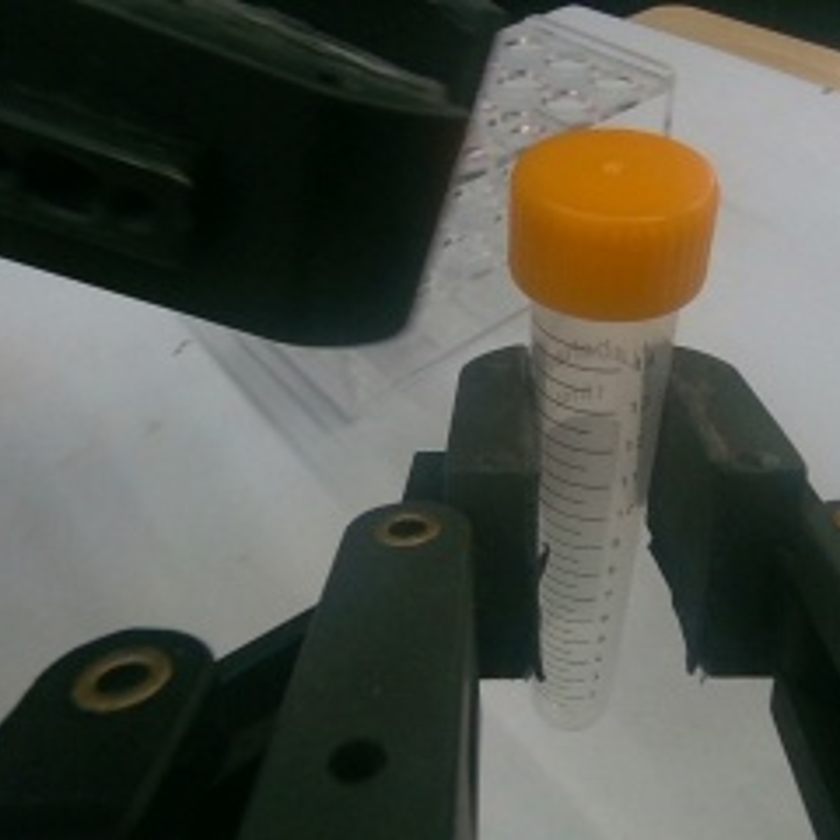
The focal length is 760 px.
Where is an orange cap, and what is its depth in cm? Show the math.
Position in the image: (614, 187)
Endpoints: (512, 225), (712, 225)
Apparent size = 712 - 512 = 200 px
Real size ~ 1.7 cm
Depth = focal length * real size / apparent size = 760 * 1.7 / 200 = 6.5 cm
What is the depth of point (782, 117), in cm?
40.1
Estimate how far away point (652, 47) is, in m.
0.47
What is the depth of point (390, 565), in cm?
6.5
